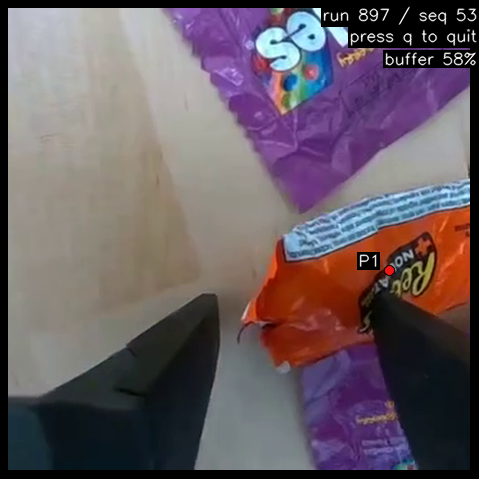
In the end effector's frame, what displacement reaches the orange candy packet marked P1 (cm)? right: 2.2, up: 1.2, forward: 0.2
